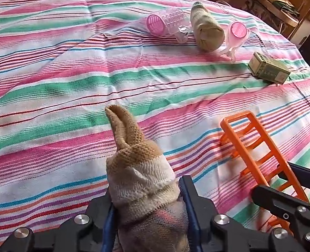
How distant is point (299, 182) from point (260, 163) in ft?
0.159

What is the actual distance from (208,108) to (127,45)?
0.417 feet

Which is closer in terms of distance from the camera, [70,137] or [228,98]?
[70,137]

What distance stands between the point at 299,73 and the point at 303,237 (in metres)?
0.443

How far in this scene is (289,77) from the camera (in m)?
0.343

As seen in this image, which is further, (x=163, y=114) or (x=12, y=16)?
(x=12, y=16)

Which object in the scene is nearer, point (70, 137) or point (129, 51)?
point (70, 137)

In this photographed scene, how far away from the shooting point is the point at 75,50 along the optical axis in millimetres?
209

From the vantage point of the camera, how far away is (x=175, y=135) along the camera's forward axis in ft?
0.587

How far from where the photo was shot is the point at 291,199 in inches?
4.60

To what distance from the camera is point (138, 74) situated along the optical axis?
21.5 centimetres

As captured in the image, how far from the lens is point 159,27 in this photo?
25.8 centimetres

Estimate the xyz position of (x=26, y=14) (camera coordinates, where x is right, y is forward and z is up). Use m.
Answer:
(-0.192, 0.226, 0.168)

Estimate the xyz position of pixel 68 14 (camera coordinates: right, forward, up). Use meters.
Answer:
(-0.128, 0.251, 0.167)

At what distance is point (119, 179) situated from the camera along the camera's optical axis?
0.283ft

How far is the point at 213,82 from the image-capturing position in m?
0.243
